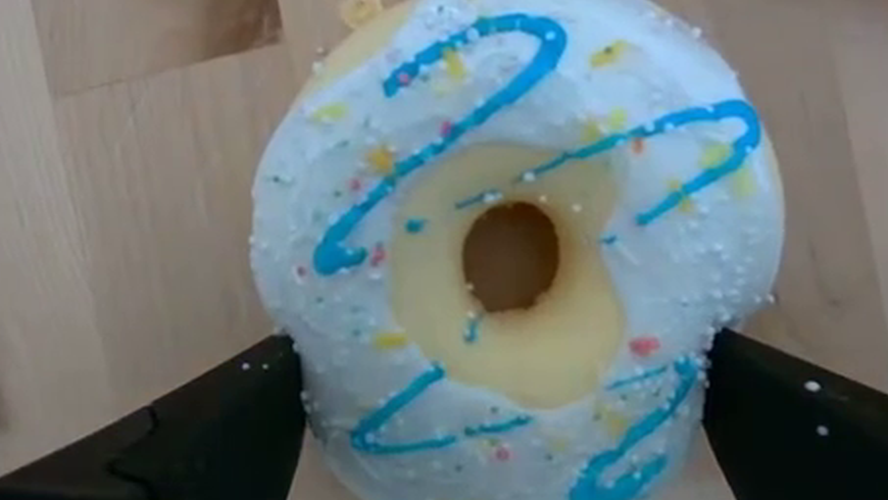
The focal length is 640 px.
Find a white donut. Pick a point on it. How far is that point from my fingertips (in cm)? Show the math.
Where the fingertips would meet: pixel (502, 350), depth ≈ 10.9 cm
White donut: pixel (528, 100), depth ≈ 8.5 cm
Ahead = object depth − fingertip depth = 8.5 − 10.9 = -2.4 cm
Right of the fingertips ≈ 0.1 cm
Down from the fingertips ≈ -3.8 cm
Straight-line distance = √(ahead² + right² + down²) = √((-2.4)² + 0.1² + (-3.8)²) = 4.5 cm
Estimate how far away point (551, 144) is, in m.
0.09
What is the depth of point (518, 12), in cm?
8.5
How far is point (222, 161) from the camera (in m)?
0.11
